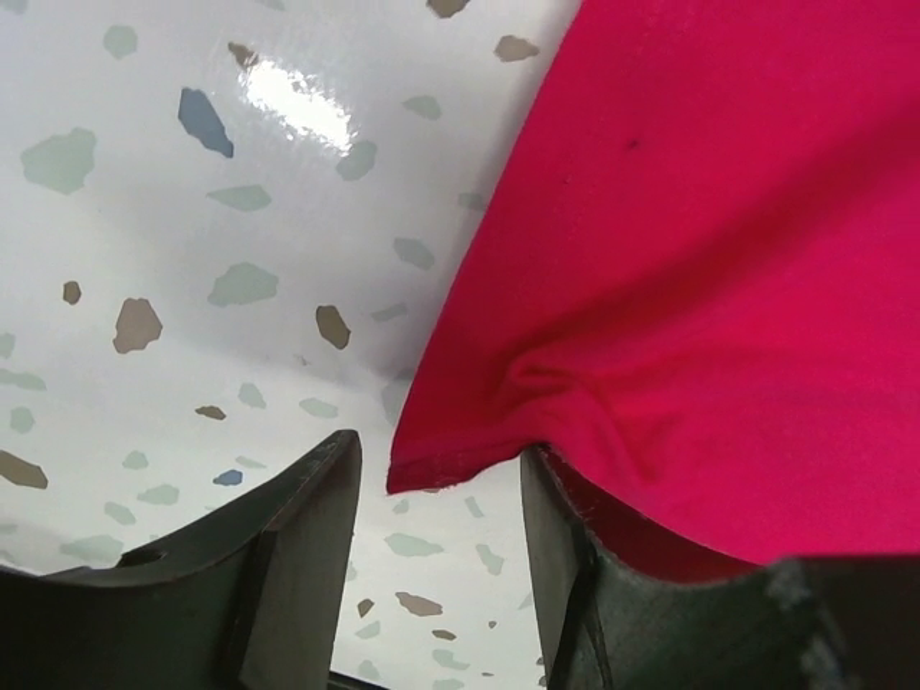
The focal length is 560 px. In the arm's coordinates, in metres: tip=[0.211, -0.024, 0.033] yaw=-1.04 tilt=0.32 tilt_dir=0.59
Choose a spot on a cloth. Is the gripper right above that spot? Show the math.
Cloth: pixel (682, 308)
Going straight down, the gripper lands at: (440, 413)
Error right in the image ≈ 0.061 m
Error up in the image ≈ 0.034 m
Image right, in the arm's axes = (cos(yaw), sin(yaw)) = (cos(-1.04), sin(-1.04)) = (0.506, -0.862)
Image up, in the arm's axes = (-sin(yaw), cos(yaw)) = (0.862, 0.506)
Move = error right × image right + error up × image up = 0.061 × (0.506, -0.862) + 0.034 × (0.862, 0.506) = (0.060, -0.035) m
New position = tip + move = (0.211, -0.024) + (0.060, -0.035) = (0.271, -0.059) m
Distance to move = √(0.060² + (-0.035)²) = 0.069 m
Lined up (within 0.02 m)? 0.069 ≥ 0.02, so no
